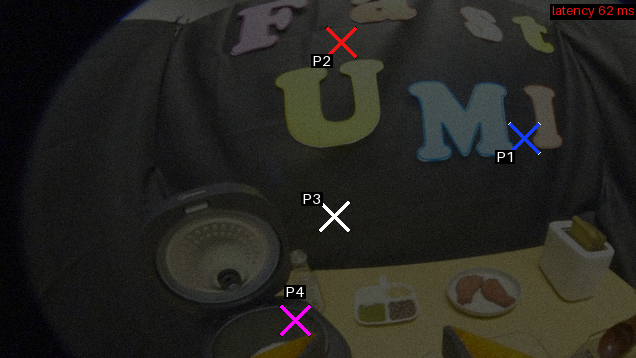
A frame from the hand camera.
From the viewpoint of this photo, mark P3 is 78.0 cm away.
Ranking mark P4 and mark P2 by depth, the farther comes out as mark P2.
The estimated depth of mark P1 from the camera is 61.7 cm.
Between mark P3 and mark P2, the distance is 67.6 cm.
